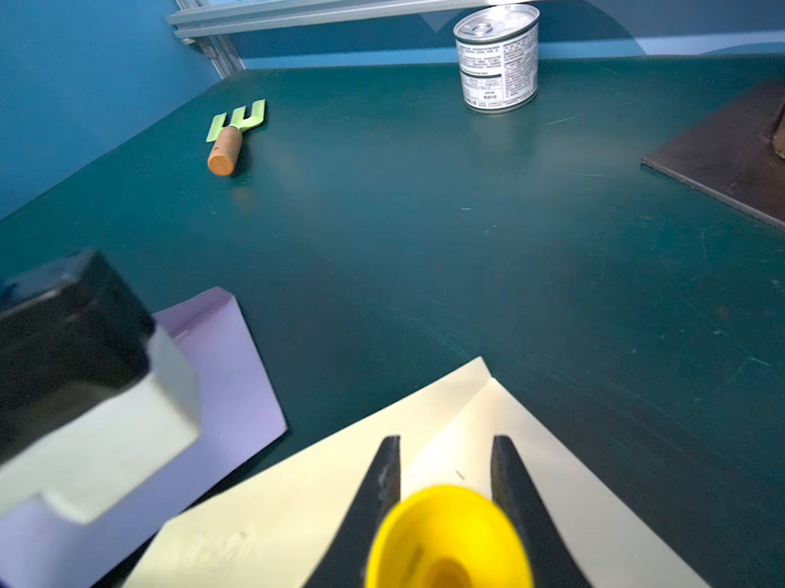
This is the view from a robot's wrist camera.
### Which side of the envelope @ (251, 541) would you tap to send it toward the middle of the picture, right or left?
Left.

### Should a centred tool travel towards or away from the left side of the frame to grab the envelope?
Towards.

